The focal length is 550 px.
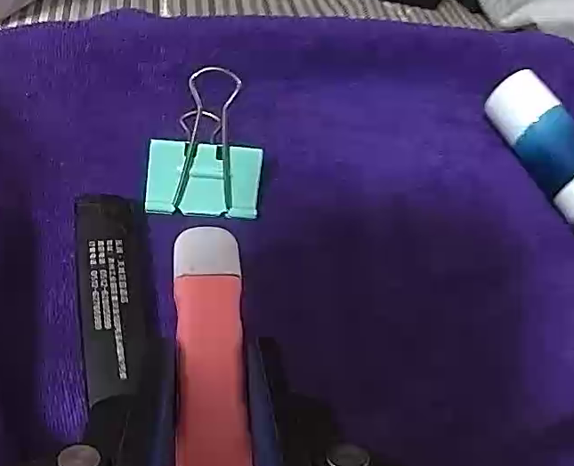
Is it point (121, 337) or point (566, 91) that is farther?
point (566, 91)

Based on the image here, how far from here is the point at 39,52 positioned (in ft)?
0.62

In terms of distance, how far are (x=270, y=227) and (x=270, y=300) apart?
0.03 metres

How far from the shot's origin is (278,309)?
19.1 centimetres

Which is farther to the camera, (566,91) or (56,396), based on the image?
(566,91)

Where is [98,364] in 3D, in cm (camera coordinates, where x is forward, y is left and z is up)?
(15.4, 5.6, -4.0)

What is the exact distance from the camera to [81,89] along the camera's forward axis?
20.0 cm

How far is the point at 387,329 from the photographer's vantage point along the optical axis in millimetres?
198

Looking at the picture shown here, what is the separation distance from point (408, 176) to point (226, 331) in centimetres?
14.6

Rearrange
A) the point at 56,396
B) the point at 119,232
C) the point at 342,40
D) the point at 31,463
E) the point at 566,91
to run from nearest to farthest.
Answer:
the point at 31,463 → the point at 56,396 → the point at 119,232 → the point at 342,40 → the point at 566,91

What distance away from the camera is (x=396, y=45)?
0.25 metres

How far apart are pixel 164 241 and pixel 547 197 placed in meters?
0.19

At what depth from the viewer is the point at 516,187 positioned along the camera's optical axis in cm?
25.7

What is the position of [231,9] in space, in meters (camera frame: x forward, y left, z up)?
(0.285, 0.028, 0.124)

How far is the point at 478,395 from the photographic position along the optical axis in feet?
0.64

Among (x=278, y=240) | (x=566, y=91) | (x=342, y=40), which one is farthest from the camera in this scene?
(x=566, y=91)

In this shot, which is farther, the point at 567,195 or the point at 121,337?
the point at 567,195

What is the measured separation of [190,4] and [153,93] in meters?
0.09

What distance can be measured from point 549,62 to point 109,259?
0.27 metres

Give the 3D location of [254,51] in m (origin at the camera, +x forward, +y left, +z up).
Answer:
(0.226, 0.013, 0.078)

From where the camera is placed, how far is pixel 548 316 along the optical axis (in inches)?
8.71

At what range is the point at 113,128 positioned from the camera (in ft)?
0.68

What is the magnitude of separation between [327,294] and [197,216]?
0.183ft
